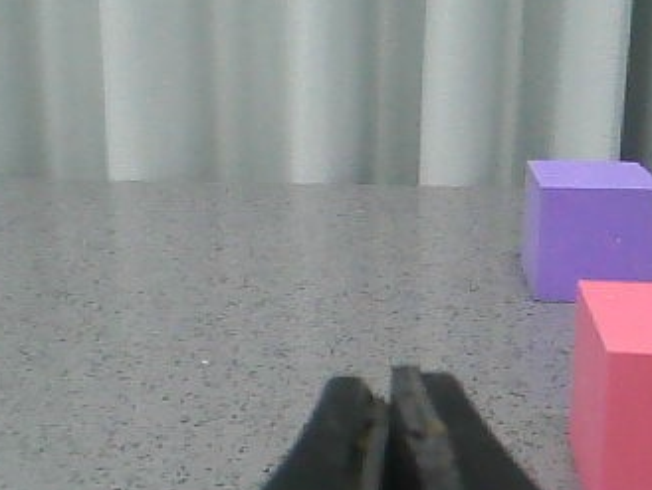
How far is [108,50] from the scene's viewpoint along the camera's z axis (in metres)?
0.706

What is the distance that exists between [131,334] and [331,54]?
319 mm

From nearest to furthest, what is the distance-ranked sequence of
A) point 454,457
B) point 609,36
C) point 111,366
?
point 454,457, point 111,366, point 609,36

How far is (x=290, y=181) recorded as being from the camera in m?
0.738

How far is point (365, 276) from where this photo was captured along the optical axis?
526 mm

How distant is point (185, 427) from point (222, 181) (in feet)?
1.344

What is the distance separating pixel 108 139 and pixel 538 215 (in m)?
0.370

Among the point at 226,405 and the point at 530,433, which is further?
the point at 226,405

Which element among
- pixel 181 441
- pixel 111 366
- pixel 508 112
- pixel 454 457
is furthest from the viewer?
pixel 508 112

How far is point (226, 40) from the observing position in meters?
0.733

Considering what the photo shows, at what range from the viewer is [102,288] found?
51.4cm

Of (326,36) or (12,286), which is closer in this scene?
(12,286)

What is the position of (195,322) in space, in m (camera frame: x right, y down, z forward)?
(-0.062, 0.037, 0.468)

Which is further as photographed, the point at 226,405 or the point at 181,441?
the point at 226,405

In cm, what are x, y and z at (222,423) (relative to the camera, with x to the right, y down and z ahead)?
(-3.8, 6.7, 37.1)

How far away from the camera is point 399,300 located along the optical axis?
49.3cm

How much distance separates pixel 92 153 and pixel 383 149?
0.729 ft

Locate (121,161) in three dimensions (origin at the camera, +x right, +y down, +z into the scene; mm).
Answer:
(-150, -62, 729)

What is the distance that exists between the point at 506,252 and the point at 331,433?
18.67 inches

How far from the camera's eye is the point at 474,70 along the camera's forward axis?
0.702 metres

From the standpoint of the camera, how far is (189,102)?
0.737 meters

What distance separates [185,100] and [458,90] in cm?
20.5

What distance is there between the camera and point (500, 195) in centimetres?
68.8
